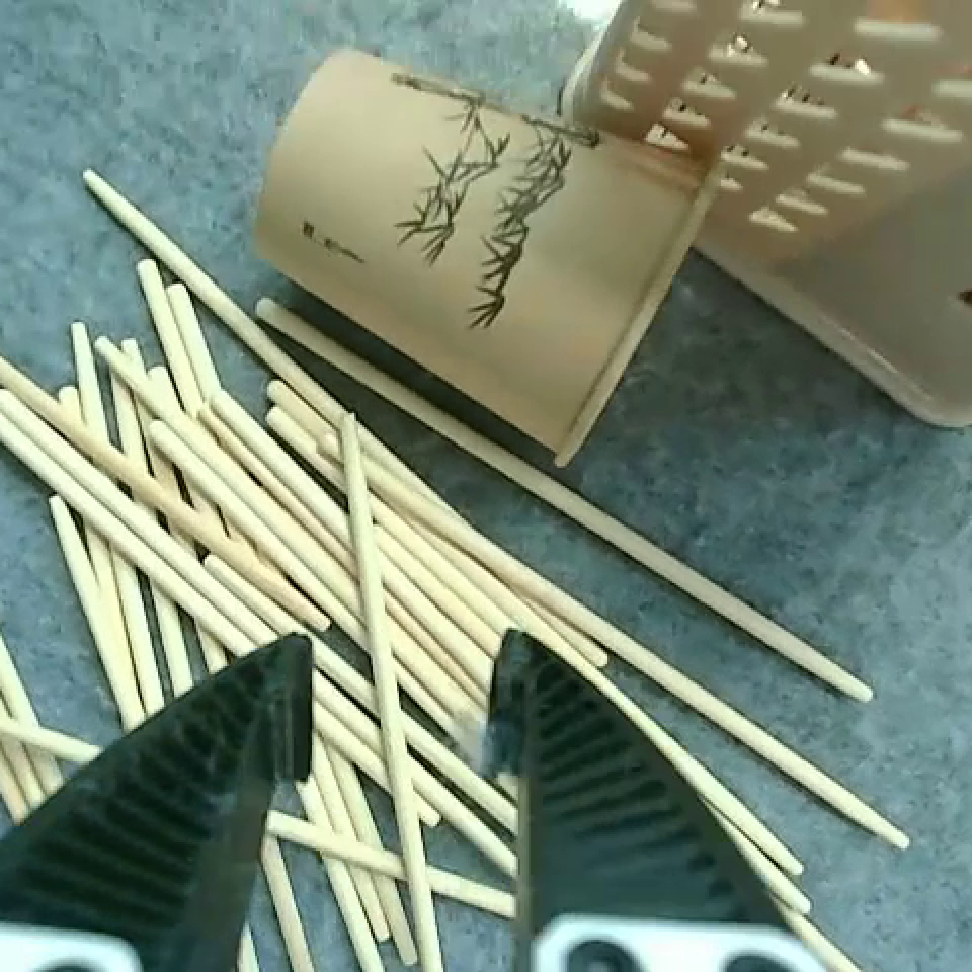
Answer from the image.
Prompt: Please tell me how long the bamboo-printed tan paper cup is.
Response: 8.7 cm

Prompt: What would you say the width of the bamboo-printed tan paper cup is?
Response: 5.6 cm

